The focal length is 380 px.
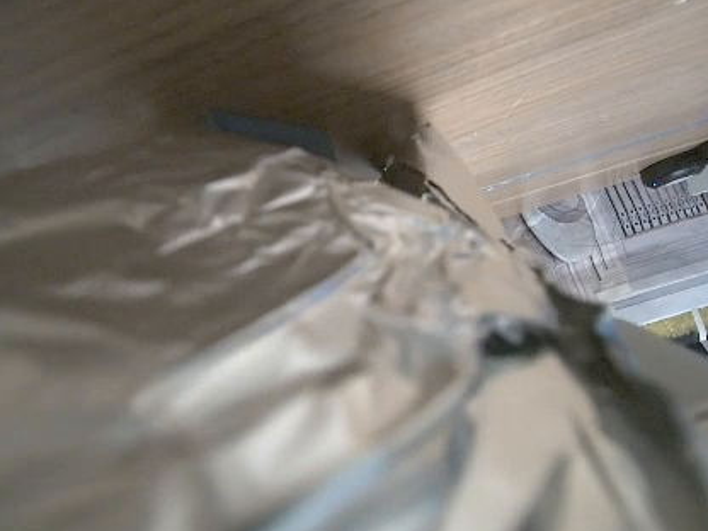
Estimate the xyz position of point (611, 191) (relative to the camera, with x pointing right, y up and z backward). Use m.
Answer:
(0.402, 0.105, -0.589)

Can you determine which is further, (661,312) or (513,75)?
(661,312)

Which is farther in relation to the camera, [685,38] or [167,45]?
[685,38]

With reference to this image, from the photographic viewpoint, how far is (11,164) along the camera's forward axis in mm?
132

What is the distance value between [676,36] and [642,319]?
0.49 meters

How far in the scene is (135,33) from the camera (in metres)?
0.10

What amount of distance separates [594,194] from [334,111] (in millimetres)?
585

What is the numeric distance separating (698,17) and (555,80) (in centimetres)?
5.6

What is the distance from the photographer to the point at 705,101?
282 mm

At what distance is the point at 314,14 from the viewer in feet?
0.35

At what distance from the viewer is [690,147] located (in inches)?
17.84

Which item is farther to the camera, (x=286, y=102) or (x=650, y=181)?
(x=650, y=181)

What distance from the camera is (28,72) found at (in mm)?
99

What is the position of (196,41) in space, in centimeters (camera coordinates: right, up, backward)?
(-4.2, 5.4, -10.4)

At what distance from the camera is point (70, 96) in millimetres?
111

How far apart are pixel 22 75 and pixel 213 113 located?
4.9 cm

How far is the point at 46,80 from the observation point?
10.3cm

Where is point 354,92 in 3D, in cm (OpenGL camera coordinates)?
(0.1, 6.0, -14.8)

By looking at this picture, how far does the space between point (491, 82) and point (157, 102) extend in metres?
0.13

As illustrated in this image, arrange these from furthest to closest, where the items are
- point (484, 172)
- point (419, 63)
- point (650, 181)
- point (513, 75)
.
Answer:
point (650, 181) > point (484, 172) > point (513, 75) > point (419, 63)

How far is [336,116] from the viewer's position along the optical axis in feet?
0.53

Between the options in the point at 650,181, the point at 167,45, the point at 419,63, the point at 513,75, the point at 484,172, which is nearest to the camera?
the point at 167,45

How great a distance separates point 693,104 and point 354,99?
0.944 feet
